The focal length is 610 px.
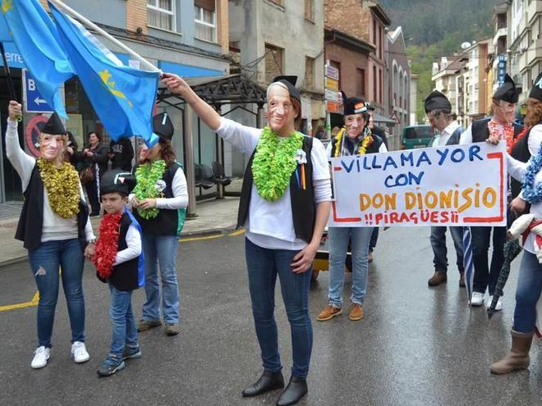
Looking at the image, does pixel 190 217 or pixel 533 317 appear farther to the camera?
pixel 190 217

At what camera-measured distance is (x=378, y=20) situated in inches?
1805

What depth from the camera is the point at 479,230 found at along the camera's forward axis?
5.56m

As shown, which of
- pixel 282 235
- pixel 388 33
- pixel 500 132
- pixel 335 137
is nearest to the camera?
pixel 282 235

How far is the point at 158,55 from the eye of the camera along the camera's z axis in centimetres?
1732

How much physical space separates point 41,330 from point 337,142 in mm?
3125

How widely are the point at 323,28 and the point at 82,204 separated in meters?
28.6

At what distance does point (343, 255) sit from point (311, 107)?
2493cm

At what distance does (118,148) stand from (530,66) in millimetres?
43993

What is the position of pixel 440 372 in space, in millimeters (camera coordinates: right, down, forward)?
(1198, 1201, 4257)

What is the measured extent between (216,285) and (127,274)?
8.58 feet

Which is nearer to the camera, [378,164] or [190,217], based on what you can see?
[378,164]

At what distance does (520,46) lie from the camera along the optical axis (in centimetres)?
5487

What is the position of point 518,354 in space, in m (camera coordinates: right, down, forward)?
(1.73, 1.06, 4.20)

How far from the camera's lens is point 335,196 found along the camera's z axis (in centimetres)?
559

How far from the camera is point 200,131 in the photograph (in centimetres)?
1992

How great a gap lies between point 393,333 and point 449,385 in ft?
3.62

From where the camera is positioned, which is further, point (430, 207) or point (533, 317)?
point (430, 207)

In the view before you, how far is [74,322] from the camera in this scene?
4.68 metres

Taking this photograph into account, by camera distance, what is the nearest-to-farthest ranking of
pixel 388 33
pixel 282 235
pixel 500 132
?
1. pixel 282 235
2. pixel 500 132
3. pixel 388 33

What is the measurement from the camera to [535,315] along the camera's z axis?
165 inches

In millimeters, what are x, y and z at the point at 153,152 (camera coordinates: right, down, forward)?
(-982, -421, 5160)

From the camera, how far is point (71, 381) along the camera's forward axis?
4296mm
